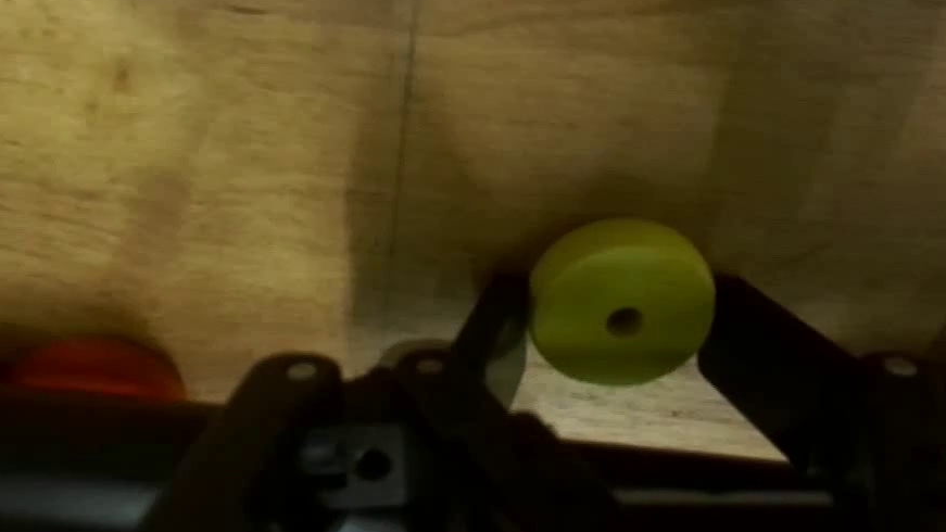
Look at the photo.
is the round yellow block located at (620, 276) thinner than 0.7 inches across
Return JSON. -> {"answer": false}
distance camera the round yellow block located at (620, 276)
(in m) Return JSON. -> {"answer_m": 0.151}
